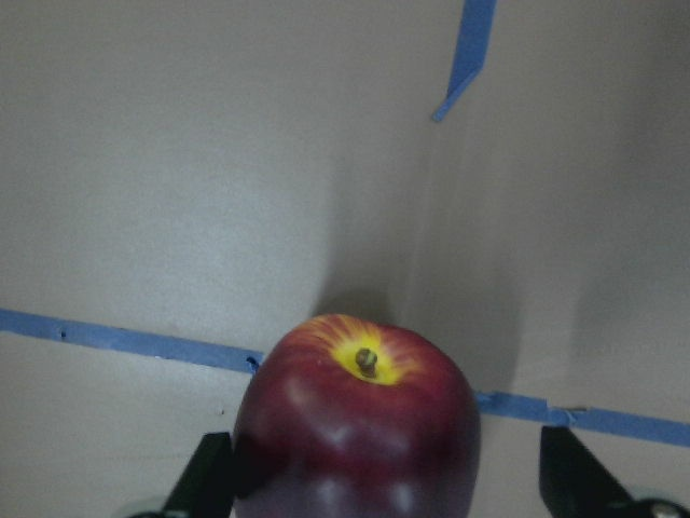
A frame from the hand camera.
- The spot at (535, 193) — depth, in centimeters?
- 16.8 centimeters
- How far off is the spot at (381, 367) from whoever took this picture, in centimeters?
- 14.7 centimeters
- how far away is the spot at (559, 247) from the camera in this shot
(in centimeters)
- 17.1 centimeters
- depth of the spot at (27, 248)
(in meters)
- 0.193 meters
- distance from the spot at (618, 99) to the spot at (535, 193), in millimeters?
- 38 millimeters
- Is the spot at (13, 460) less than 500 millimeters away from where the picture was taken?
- Yes
